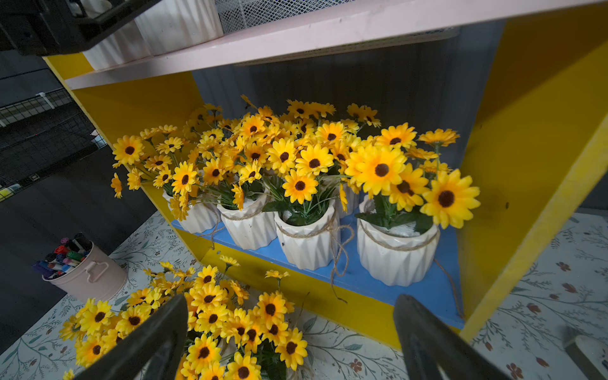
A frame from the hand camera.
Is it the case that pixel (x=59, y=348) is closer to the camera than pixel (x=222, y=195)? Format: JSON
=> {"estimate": false}
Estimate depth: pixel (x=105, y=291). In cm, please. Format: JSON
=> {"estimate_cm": 49.9}
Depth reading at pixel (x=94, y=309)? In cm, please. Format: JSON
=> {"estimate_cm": 30.5}
